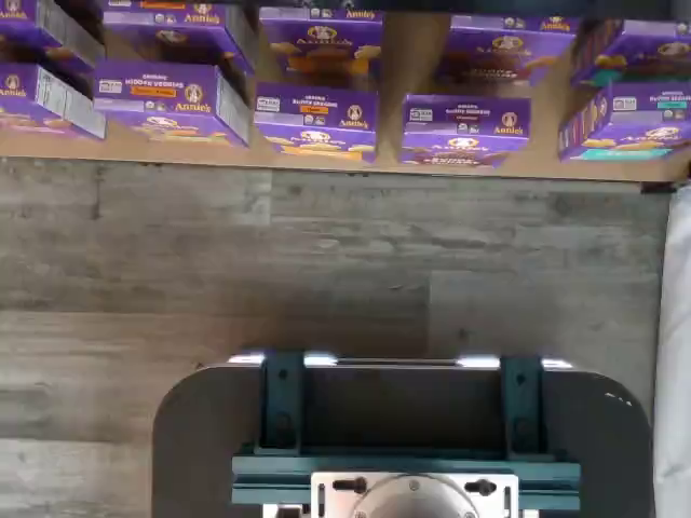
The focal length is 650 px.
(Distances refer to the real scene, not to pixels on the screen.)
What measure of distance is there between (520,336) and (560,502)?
0.410 meters

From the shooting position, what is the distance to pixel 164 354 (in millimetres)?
1012

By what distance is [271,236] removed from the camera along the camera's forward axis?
1005 millimetres

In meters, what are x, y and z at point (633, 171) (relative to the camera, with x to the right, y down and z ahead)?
(0.393, -0.141, 0.926)

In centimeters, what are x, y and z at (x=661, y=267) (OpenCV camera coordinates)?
(46.2, -0.6, 98.8)

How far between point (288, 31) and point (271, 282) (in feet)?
1.267

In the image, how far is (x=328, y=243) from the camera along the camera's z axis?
3.290 ft

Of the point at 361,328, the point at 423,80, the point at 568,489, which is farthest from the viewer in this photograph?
the point at 361,328

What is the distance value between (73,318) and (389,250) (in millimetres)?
500

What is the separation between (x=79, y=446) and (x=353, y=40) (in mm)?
729

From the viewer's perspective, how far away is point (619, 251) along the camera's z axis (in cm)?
99.1

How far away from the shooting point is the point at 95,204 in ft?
3.323

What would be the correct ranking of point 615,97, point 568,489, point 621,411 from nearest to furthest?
1. point 568,489
2. point 621,411
3. point 615,97

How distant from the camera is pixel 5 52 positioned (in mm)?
833

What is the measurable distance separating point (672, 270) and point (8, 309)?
39.43 inches

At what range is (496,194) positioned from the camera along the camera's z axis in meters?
0.997

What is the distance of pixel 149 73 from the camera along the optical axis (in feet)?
2.385

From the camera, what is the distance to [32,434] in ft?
3.329

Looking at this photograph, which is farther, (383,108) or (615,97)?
(383,108)

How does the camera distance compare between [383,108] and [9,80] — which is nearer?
[9,80]

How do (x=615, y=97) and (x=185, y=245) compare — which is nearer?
(x=615, y=97)

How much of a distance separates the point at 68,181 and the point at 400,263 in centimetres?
52.8

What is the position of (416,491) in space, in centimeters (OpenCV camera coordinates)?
(5.5, 19.6, 58.1)
